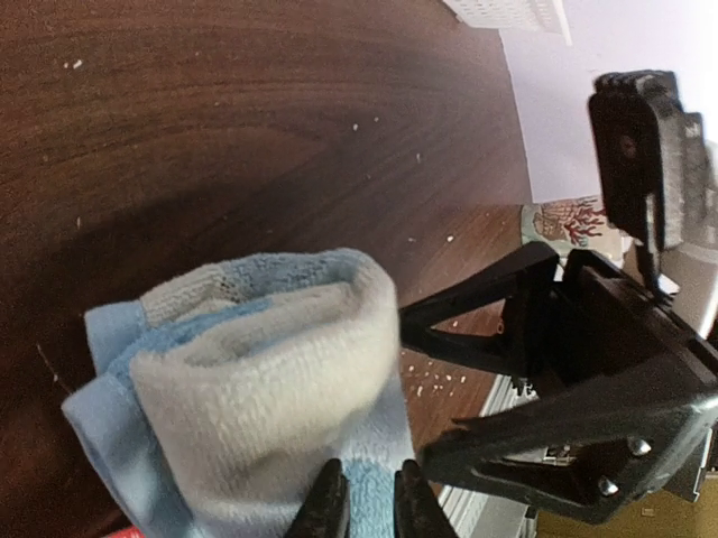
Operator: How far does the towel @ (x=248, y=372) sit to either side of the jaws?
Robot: For the towel @ (x=248, y=372): 1.0 in to the left.
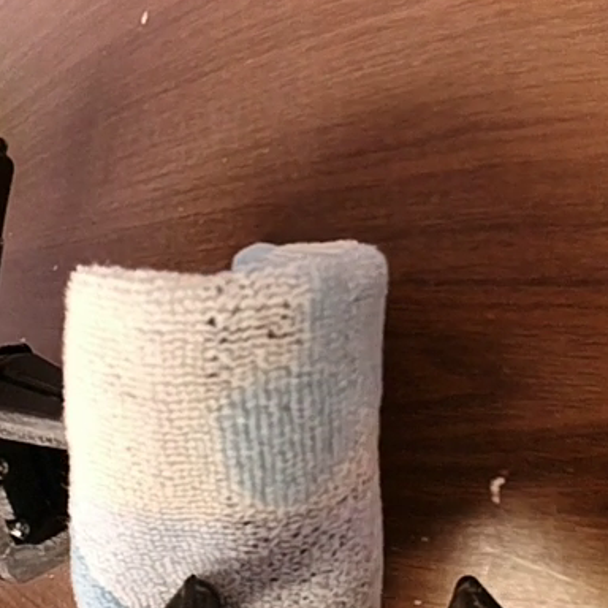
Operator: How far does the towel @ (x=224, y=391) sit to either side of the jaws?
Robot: For the towel @ (x=224, y=391): 0.7 in to the left.
